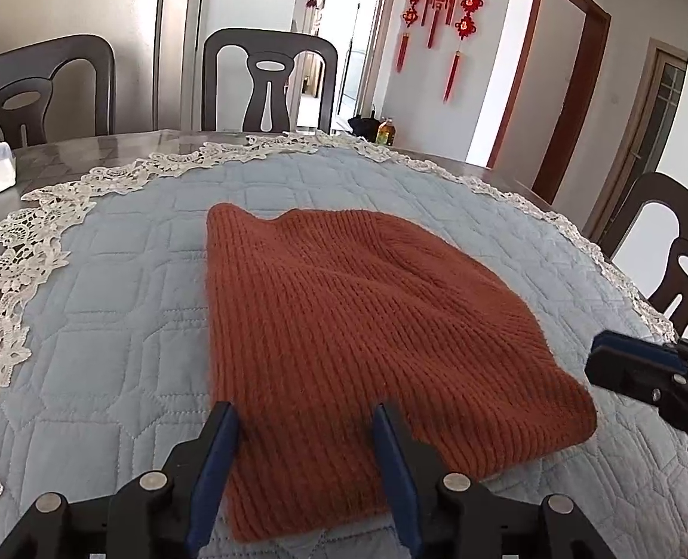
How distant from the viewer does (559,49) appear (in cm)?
208.3

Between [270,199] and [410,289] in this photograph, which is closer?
[410,289]

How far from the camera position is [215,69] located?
86.6cm

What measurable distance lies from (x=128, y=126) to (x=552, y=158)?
9.826ft

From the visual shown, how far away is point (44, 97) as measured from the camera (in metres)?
0.46

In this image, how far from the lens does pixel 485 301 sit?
19.8 centimetres

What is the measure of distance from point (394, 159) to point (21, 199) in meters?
0.48

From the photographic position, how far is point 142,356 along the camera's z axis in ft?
0.54

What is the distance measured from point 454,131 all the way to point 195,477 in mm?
2721

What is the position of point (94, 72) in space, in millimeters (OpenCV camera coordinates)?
(-470, -428, 518)

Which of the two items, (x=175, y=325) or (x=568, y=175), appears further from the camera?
(x=568, y=175)

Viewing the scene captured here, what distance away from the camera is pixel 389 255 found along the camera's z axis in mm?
225

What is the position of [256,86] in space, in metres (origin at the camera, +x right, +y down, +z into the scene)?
(-0.237, -0.569, 0.948)

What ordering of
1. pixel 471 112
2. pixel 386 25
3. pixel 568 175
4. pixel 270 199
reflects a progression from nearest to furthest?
pixel 270 199 < pixel 471 112 < pixel 568 175 < pixel 386 25

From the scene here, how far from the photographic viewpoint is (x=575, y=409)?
0.14 meters

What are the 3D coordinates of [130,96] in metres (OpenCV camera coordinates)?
(-0.558, -0.519, 0.791)

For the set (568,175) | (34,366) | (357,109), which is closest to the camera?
(34,366)

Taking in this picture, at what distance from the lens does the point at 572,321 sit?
0.28 metres

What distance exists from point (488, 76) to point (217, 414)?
2.54m

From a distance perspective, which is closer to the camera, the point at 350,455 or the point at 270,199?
the point at 350,455

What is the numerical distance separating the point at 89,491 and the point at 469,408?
0.16 metres

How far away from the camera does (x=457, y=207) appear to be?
41.4cm

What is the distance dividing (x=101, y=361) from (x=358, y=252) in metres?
0.16
